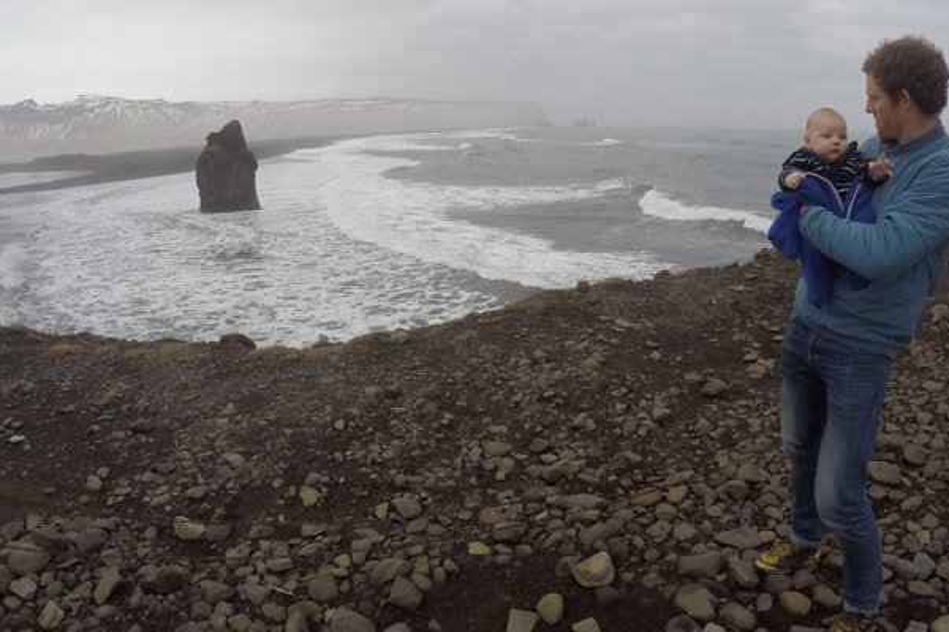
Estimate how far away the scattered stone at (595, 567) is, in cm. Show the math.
Edges: (570, 569), (615, 569)
True span: about 21.4 cm
Apparent span = 615 - 570 = 45 px
Focal length: about 680 px
Depth = focal length * true span / apparent span = 680 * 21.4 / 45 = 323.4 cm
